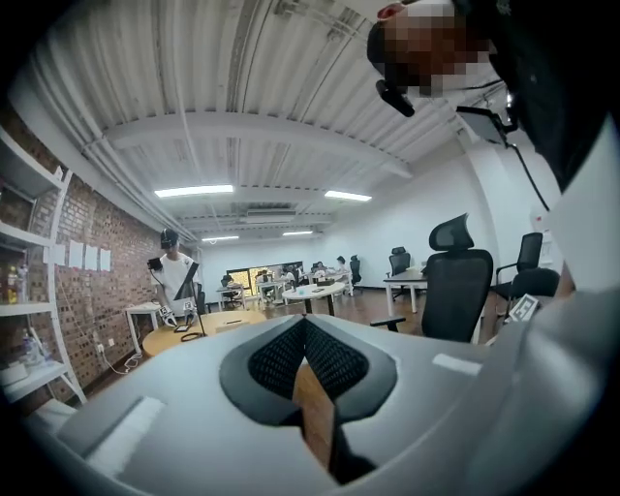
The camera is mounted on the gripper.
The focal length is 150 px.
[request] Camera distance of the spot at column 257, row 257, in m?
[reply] About 4.65 m.
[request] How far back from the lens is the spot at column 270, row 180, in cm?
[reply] About 265 cm.
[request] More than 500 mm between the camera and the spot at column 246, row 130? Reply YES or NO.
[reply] YES.
